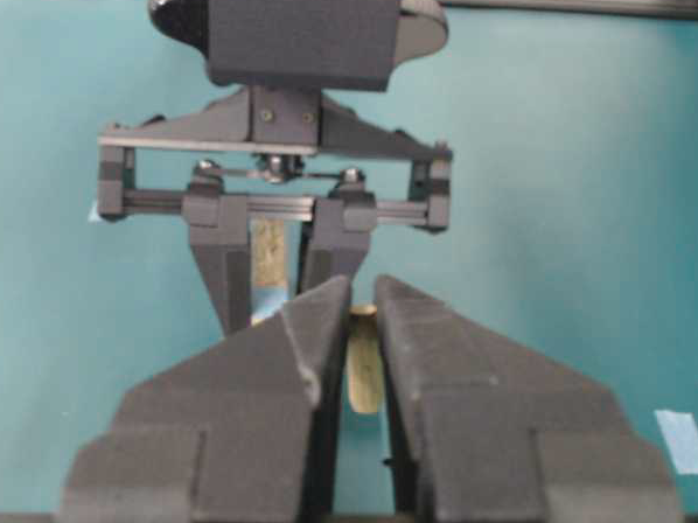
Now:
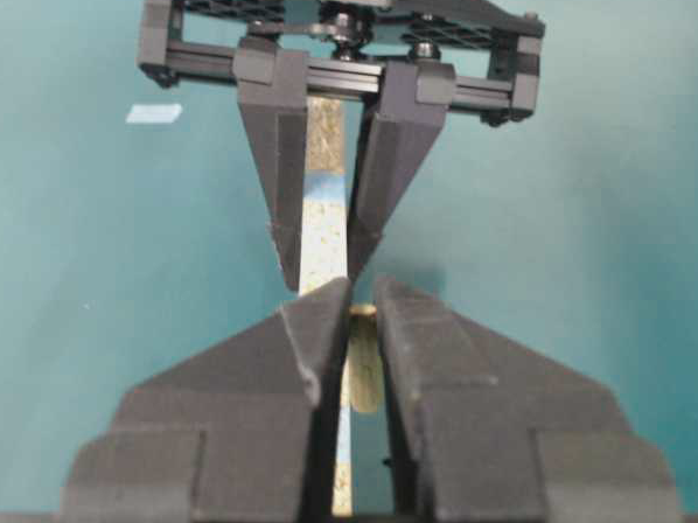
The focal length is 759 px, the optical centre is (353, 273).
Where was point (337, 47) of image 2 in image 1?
[273, 184]
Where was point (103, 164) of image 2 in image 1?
[69, 263]
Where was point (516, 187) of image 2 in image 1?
[445, 261]
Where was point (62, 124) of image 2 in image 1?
[27, 222]
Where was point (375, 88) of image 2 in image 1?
[309, 217]
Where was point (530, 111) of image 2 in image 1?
[444, 227]
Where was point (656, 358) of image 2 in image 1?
hidden
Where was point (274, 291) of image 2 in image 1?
hidden
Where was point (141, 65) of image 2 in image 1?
[101, 214]
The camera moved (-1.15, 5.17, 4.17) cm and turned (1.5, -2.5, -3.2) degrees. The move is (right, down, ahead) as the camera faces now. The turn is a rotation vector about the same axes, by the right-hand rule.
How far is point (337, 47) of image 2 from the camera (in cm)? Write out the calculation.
In image 1: (273, 184)
Lens distortion: small
With the camera's turn undone = (273, 184) rotated by (-1.5, 2.5, 3.2) degrees = (311, 201)
Parallax in y = 201 - 47 = 154 px
Pixels from centre = 201 - 273 = -72 px
Depth = (focal length · move down - pixels from centre · move ahead) / parallax = (759 · 5.17 - (-72) · 4.17) / 154 = (3924.03 - (-300.24)) / 154 = 4224.27 / 154 = 27.4 cm
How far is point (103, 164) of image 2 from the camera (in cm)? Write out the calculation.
In image 1: (69, 263)
Lens distortion: small
With the camera's turn undone = (69, 263) rotated by (-1.5, 2.5, 3.2) degrees = (107, 268)
Parallax in y = 268 - 164 = 104 px
Pixels from centre = 268 - 273 = -5 px
Depth = (focal length · move down - pixels from centre · move ahead) / parallax = (759 · 5.17 - (-5) · 4.17) / 104 = (3924.03 - (-20.85)) / 104 = 3944.88 / 104 = 37.9 cm
